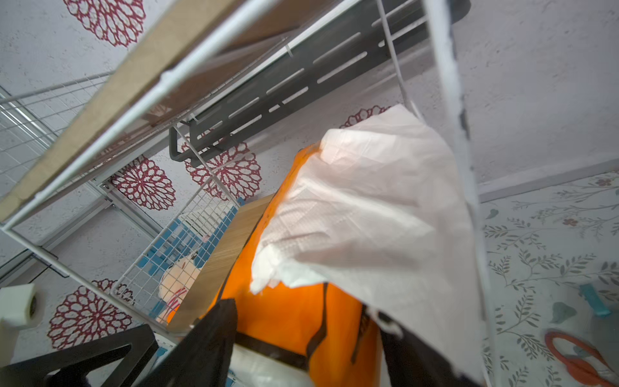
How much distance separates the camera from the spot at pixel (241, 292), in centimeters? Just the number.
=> 9.8
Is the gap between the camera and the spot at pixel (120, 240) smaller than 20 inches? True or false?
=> false
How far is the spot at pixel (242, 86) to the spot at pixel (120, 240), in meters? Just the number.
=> 0.621
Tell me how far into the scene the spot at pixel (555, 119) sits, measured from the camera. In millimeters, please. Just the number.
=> 375
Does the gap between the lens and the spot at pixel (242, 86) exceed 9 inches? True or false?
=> true
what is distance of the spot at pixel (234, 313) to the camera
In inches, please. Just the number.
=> 3.6
